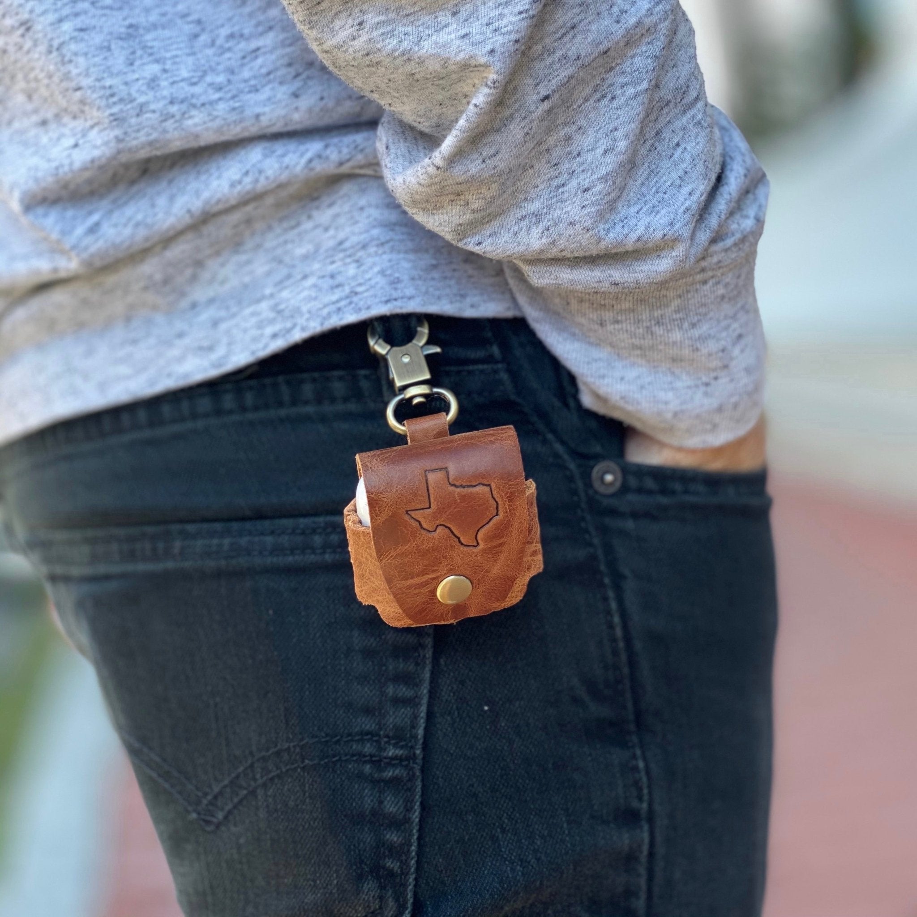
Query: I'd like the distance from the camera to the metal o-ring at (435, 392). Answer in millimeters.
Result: The metal o-ring at (435, 392) sits about 472 millimeters away.
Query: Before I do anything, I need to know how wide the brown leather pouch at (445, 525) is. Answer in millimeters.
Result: I'd say 70 millimeters.
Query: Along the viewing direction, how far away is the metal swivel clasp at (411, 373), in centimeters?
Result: Looks like 46.9 centimeters.
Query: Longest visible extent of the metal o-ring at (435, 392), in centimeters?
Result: Roughly 2.6 centimeters.
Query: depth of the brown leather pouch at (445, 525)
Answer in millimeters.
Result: Roughly 445 millimeters.
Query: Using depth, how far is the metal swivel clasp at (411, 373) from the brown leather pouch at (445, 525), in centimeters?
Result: Best guess: 5.8 centimeters.
